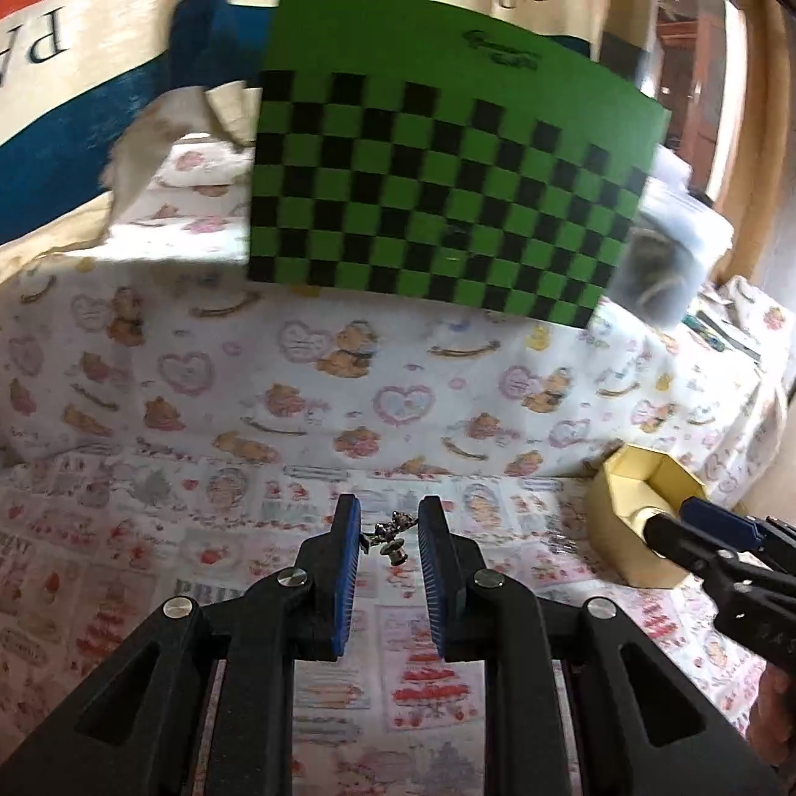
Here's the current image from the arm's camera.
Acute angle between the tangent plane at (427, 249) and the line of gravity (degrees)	4
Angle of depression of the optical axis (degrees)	36
